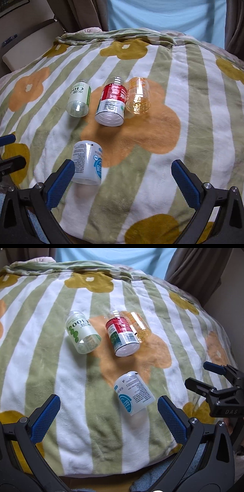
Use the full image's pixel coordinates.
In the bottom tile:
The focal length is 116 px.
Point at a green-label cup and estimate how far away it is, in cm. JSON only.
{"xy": [82, 332], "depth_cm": 23.7}
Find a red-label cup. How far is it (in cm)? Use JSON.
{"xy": [122, 335], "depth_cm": 26.6}
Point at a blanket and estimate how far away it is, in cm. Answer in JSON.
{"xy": [15, 364], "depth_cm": 21.6}
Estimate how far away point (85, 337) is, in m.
0.238
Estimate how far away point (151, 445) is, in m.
0.204
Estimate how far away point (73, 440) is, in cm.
18.0
